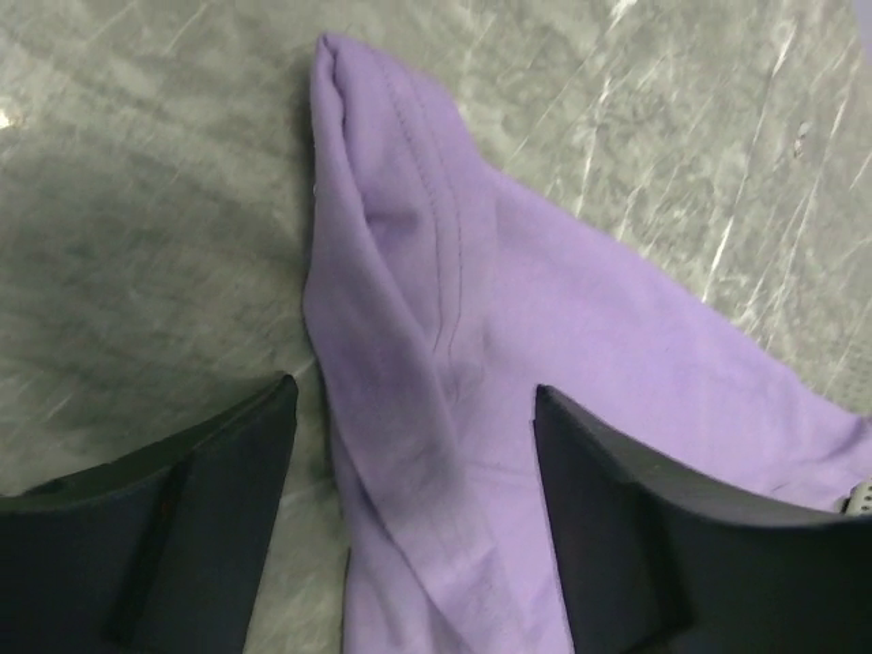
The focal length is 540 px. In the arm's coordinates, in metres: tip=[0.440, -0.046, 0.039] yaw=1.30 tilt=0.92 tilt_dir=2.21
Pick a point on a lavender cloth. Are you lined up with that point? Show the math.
Lavender cloth: pixel (458, 293)
Spot straight below the gripper: (392, 384)
Gap right in the image ≈ 0.022 m
Gap up in the image ≈ 0.026 m
Image right, in the arm's axes = (cos(yaw), sin(yaw)) = (cos(1.30), sin(1.30)) = (0.267, 0.964)
Image up, in the arm's axes = (-sin(yaw), cos(yaw)) = (-0.964, 0.267)
Move = gap right × image right + gap up × image up = 0.022 × (0.267, 0.964) + 0.026 × (-0.964, 0.267) = (-0.019, 0.028) m
New position = tip + move = (0.440, -0.046) + (-0.019, 0.028) = (0.421, -0.018) m
Length of the move = √((-0.019)² + 0.028²) = 0.034 m
Lined up (within 0.02 m)? 0.034 ≥ 0.02, so no
